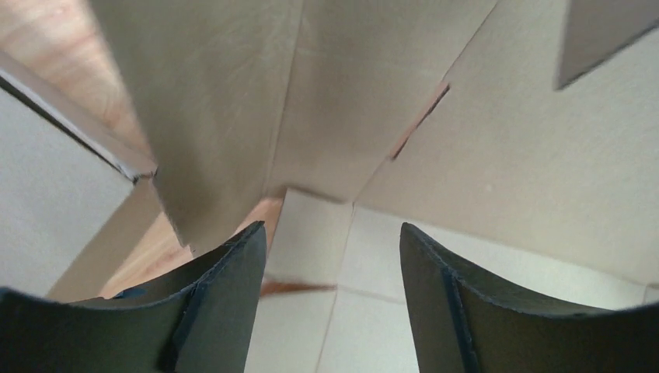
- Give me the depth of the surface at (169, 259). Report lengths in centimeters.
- Approx. 21.9cm.
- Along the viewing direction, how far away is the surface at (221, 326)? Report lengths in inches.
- Approx. 3.6in.
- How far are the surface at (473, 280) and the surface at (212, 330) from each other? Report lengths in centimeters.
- Approx. 6.7cm.
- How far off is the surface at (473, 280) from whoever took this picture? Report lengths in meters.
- Approx. 0.085m.
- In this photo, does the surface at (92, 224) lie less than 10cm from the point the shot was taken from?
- No.
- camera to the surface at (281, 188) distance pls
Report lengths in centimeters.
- Approx. 23.0cm.
